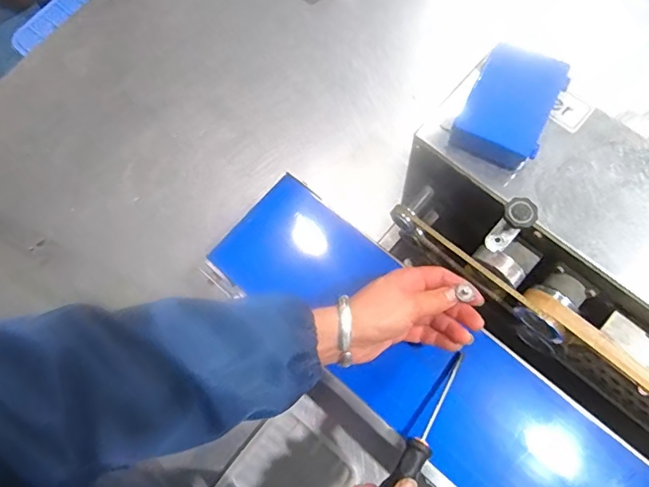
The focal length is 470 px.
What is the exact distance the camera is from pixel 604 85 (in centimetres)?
82.5

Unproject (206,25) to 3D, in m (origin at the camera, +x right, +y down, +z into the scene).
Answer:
(-0.209, -0.384, 0.834)

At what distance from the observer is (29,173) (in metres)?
0.751

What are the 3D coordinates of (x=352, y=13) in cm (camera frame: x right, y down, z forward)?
(4.9, -39.9, 81.9)

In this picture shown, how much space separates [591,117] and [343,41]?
0.478 meters

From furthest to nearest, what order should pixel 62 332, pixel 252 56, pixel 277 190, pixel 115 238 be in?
pixel 252 56, pixel 115 238, pixel 277 190, pixel 62 332

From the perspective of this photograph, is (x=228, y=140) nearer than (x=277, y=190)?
No

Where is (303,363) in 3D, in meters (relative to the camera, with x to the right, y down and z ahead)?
(-0.016, 0.090, 0.354)

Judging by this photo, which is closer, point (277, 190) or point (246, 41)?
point (277, 190)

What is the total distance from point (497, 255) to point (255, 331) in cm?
23.5

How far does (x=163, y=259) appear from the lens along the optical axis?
0.704m

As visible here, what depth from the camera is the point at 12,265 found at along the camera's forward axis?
27.19 inches

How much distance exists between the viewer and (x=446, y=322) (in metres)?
0.426

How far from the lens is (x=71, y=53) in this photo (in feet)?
2.610

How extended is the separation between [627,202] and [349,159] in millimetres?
409

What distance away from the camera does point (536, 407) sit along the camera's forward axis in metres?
0.470

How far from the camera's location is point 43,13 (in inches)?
46.47

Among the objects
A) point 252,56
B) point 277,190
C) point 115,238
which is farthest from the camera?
point 252,56

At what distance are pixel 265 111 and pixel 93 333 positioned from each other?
52.0cm

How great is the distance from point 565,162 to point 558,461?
0.283 metres

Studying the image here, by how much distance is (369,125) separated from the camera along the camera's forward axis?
74.5 cm

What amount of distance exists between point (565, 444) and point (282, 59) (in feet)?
2.221

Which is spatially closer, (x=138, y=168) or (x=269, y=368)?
(x=269, y=368)
